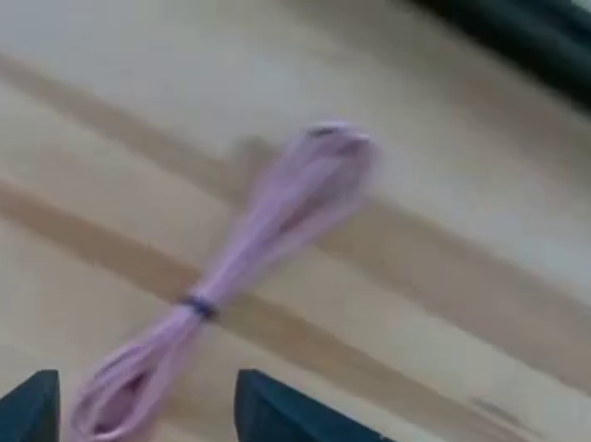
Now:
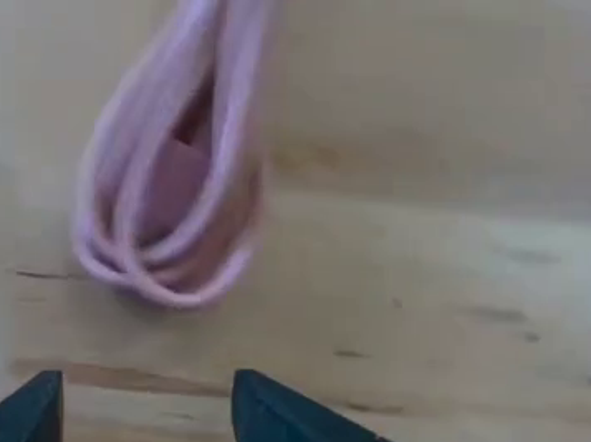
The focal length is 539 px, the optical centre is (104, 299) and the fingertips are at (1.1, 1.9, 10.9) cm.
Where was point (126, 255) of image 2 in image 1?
[87, 432]
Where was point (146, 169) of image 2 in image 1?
[109, 398]
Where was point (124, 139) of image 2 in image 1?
[101, 381]
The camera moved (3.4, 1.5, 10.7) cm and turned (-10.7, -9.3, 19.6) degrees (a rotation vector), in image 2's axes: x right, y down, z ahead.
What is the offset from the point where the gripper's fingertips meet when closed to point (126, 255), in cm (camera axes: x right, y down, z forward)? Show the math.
Match in image 1: (87, 432)
Lens distortion: small
Corrected for the turn = (87, 432) rotated by (10.7, 9.3, -19.6) degrees = (201, 315)
Disparity in x = 201 - 126 = 75 px
Pixels from centre = 201 - 104 = 97 px
Depth = (focal length × move right - pixels from centre × move ahead) / disparity = (539 × 3.4 - 97 × 10.7) / 75 = (1832.6 - 1037.9) / 75 = 794.7 / 75 = 10.6 cm
Right of the camera = (x - centre x) × depth / focal length = (126 - 104) × 10.6 / 539 = 0.4 cm
Down from the camera = (y - centre y) × depth / focal length = (255 - 299) × 10.6 / 539 = -0.9 cm
Offset = (right, down, depth) - fingertips = (0.4, -0.9, 10.6) - (1.1, 1.9, 10.9) = (-0.7, -2.8, -0.3) cm
Between the fingers? no
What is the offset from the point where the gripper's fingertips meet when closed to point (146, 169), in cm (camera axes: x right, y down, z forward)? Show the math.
Match in image 1: (109, 398)
Lens distortion: small
Corrected for the turn = (109, 398) rotated by (10.7, 9.3, -19.6) degrees = (211, 276)
Disparity in y = 276 - 169 = 107 px
Pixels from centre = 276 - 299 = -23 px
Depth = (focal length × move down - pixels from centre × move ahead) / disparity = (539 × 1.5 - (-23) × 10.7) / 107 = (808.5 - (-246.1)) / 107 = 1054.6 / 107 = 9.9 cm
Right of the camera = (x - centre x) × depth / focal length = (146 - 104) × 9.9 / 539 = 0.8 cm
Down from the camera = (y - centre y) × depth / focal length = (169 - 299) × 9.9 / 539 = -2.4 cm
Offset = (right, down, depth) - fingertips = (0.8, -2.4, 9.9) - (1.1, 1.9, 10.9) = (-0.3, -4.3, -1.0) cm
Between the fingers? no
